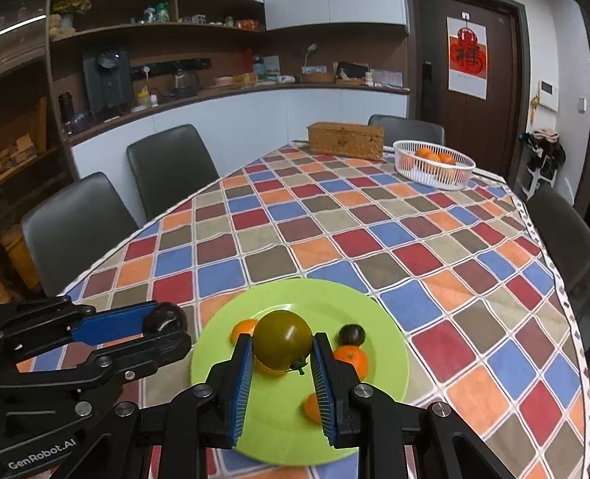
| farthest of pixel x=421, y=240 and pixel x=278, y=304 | Pixel x=421, y=240 |
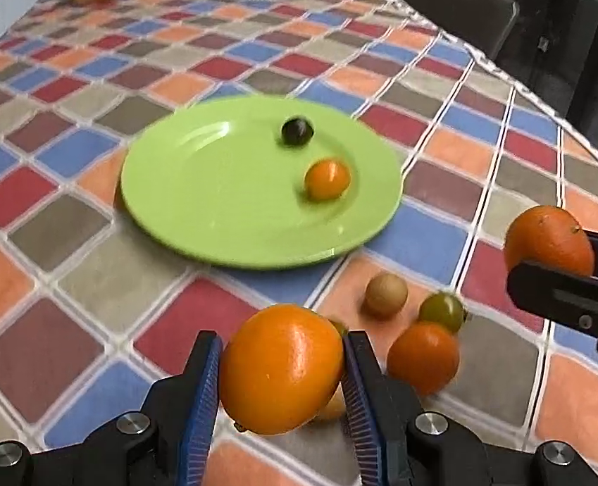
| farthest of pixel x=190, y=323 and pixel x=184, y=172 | Pixel x=184, y=172 |
